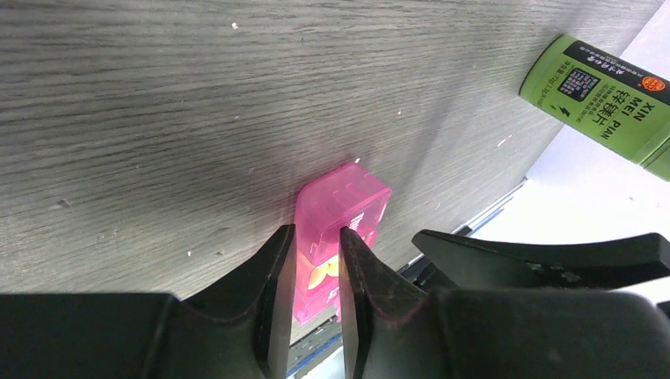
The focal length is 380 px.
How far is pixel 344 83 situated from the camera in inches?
4.95

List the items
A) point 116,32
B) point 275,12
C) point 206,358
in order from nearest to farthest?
point 206,358
point 116,32
point 275,12

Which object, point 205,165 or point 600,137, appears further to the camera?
point 600,137

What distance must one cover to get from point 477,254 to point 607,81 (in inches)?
5.22

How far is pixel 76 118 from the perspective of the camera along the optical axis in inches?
2.85

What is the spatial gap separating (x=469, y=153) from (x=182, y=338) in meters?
0.286

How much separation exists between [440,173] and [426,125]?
84 mm

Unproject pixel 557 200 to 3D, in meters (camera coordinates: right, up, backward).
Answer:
(0.374, -0.018, -0.650)

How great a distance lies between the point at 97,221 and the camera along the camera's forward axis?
92 mm

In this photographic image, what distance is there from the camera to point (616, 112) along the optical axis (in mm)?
232

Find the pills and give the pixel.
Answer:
(322, 272)

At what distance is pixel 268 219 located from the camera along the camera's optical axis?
149mm

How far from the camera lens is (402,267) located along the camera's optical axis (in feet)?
1.331

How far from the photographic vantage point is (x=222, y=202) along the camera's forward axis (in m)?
0.122

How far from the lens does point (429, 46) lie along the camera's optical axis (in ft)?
0.487

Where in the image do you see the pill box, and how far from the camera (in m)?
(344, 201), 0.145 m

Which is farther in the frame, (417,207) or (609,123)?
(417,207)

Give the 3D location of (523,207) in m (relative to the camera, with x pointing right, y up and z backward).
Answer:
(0.339, -0.031, -0.694)

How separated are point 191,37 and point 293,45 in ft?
0.096

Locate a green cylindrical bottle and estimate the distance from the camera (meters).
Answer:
[616, 100], 0.230 meters
